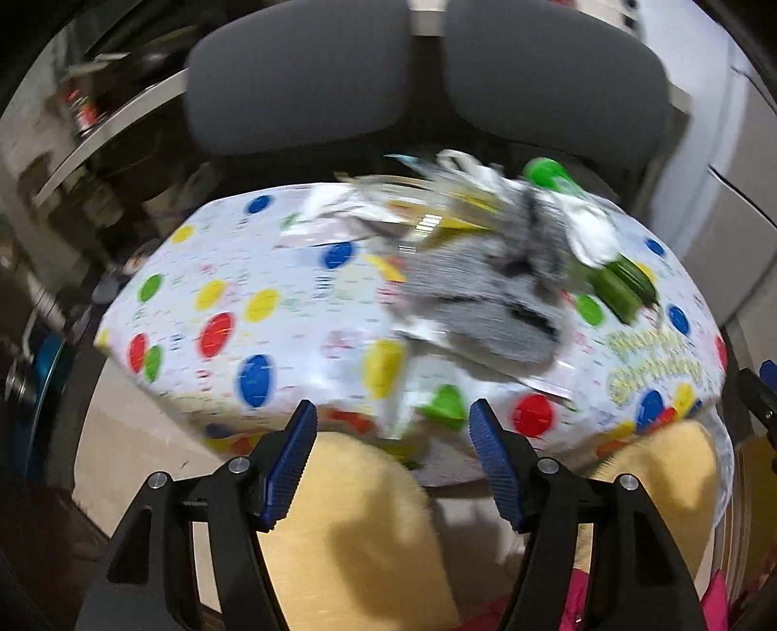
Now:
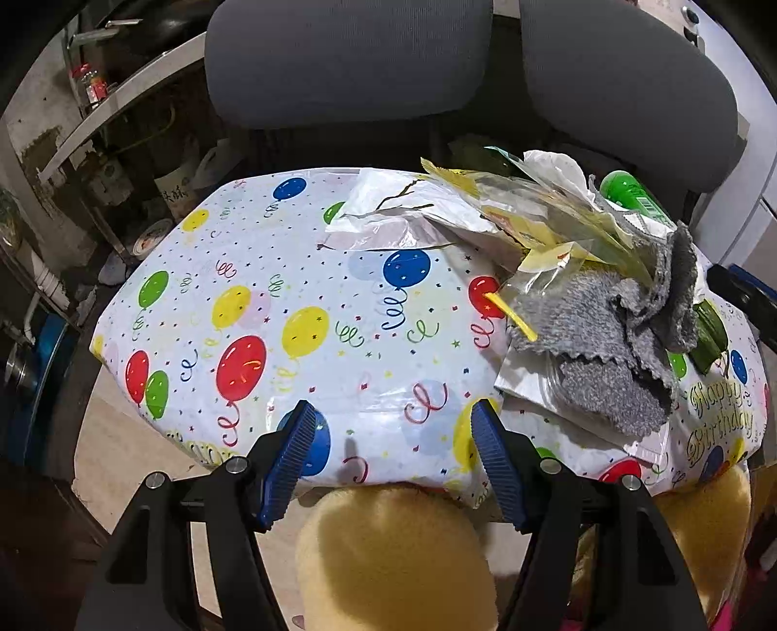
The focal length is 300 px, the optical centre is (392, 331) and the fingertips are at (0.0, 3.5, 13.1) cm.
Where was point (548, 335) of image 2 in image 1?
[421, 283]
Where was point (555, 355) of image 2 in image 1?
[431, 298]
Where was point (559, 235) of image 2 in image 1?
[445, 213]
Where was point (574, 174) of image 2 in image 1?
[467, 164]
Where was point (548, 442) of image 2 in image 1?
[449, 378]
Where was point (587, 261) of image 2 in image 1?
[466, 229]
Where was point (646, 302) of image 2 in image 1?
[510, 249]
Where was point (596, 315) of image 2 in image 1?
[469, 266]
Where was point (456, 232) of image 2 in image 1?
[378, 225]
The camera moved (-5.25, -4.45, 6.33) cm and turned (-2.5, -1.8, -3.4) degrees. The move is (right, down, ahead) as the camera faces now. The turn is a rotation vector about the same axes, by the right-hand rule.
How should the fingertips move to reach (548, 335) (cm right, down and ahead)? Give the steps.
In image 1: (421, 283)
Lens distortion: too large to triangulate
Depth by eye ≈ 14.9 cm
Right of the camera ≈ 8.6 cm
Down from the camera ≈ 0.2 cm
Offset = (right, down, depth) - fingertips = (8.6, 0.2, 14.9) - (0.0, 3.5, 13.1) = (8.6, -3.3, 1.8) cm
If I closed now, would that point be between the fingertips? no
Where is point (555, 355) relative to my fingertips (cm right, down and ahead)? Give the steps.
In image 1: (431, 298)
Lens distortion: too large to triangulate
Depth by eye ≈ 15.1 cm
Right of the camera ≈ 9.2 cm
Down from the camera ≈ 1.4 cm
Offset = (right, down, depth) - fingertips = (9.2, 1.4, 15.1) - (0.0, 3.5, 13.1) = (9.2, -2.1, 2.0) cm
If I closed now, would that point be between the fingertips? no
